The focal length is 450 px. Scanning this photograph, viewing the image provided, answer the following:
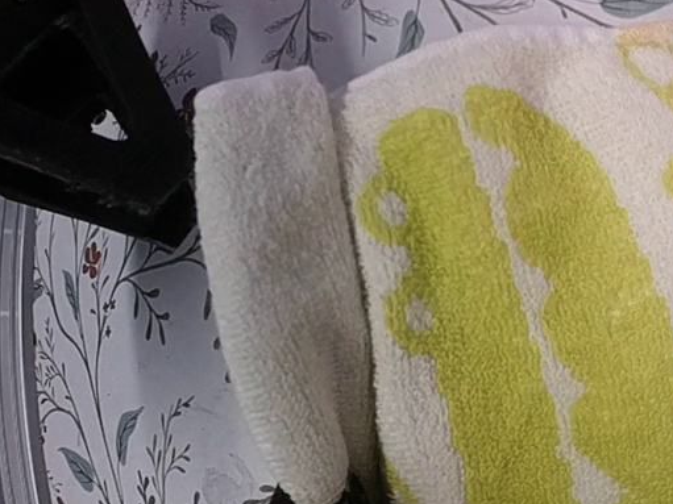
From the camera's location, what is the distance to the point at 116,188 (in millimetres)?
84

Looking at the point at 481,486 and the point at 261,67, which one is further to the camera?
the point at 261,67

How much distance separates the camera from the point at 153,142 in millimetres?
88

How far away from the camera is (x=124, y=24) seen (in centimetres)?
8.6

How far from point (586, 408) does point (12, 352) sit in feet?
0.894

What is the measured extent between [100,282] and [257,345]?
0.400ft

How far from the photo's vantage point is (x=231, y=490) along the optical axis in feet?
0.388

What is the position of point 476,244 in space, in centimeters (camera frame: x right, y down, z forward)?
(2.7, -0.2, 8.5)

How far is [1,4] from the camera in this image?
2.82 inches

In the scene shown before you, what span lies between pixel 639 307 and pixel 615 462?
0.029 metres

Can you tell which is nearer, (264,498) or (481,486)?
(481,486)

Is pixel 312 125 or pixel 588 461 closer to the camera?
pixel 588 461

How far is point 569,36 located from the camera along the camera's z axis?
87 millimetres

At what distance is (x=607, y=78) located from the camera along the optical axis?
8.0 cm

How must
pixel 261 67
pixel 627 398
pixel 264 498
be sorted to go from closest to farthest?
pixel 627 398
pixel 264 498
pixel 261 67

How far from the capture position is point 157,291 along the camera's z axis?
14.9cm

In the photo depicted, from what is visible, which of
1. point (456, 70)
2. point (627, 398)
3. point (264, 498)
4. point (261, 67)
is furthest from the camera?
point (261, 67)

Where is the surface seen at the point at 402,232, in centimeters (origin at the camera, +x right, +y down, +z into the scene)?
(1.4, -0.4, 9.3)

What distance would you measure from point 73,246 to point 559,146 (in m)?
0.200

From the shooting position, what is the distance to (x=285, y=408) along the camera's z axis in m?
0.078

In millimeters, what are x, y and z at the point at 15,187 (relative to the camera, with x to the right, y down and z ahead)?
(-100, -21, 114)

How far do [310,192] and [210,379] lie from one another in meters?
0.071

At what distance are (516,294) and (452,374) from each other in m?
0.020
